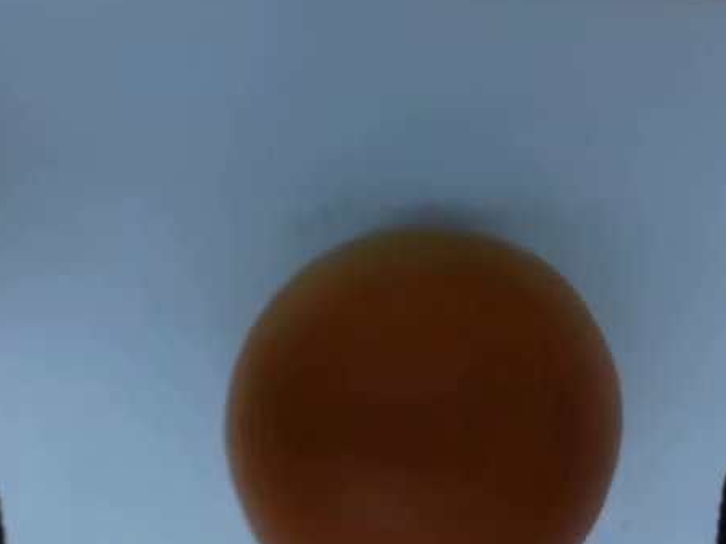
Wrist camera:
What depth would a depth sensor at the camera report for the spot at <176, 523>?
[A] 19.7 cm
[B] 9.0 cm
[A] 19.7 cm
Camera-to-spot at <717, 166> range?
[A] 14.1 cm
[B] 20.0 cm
[B] 20.0 cm
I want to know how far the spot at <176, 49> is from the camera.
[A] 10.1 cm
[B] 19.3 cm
[B] 19.3 cm
